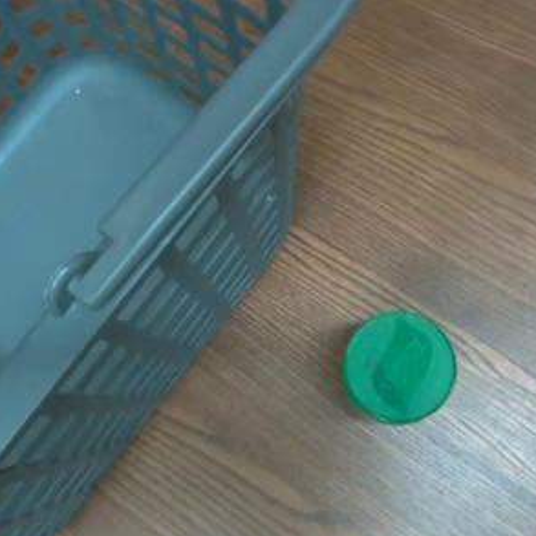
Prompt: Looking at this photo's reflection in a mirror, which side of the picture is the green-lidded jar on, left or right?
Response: left

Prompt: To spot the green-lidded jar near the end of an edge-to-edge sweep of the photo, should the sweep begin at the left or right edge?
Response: left

